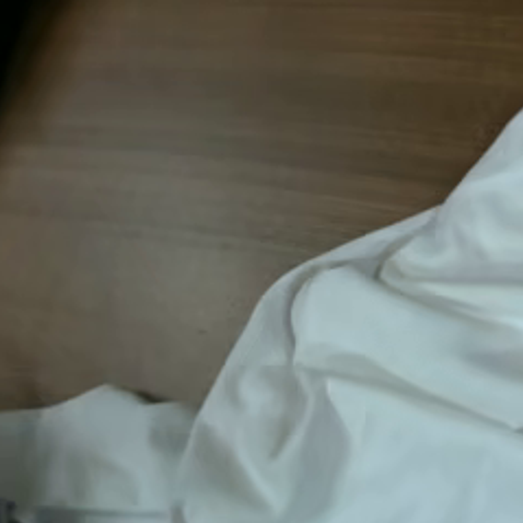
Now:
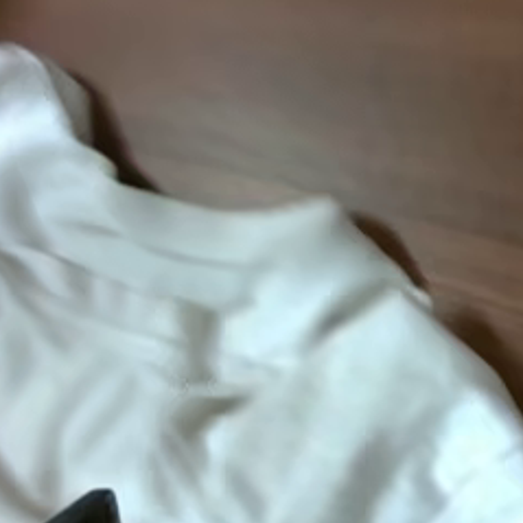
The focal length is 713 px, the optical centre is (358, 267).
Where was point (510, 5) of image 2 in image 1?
[385, 44]
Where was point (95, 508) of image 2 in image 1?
on the gripper
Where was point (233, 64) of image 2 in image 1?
[217, 89]
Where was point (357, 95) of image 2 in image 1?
[299, 101]
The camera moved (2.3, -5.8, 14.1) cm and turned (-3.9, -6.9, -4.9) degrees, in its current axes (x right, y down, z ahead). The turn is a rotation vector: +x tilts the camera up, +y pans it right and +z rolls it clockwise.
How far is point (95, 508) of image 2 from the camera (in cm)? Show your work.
Same point in image 1: it moves with the camera, so can't triangulate
Depth: about 8.5 cm
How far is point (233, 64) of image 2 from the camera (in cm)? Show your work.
Same point in image 1: (217, 89)
Lens distortion: small
Corrected for the turn = (217, 89) rotated by (3.9, 6.9, 4.9) degrees = (320, 32)
Shift in x = 320 - 233 = 87 px
Pixels from centre = 320 - 358 = -38 px
Depth = (focal length * move right - pixels from centre * move ahead) / shift = (713 * 2.3 - (-38) * 14.1) / 87 = (1639.9 - (-535.8)) / 87 = 2175.7 / 87 = 25.0 cm
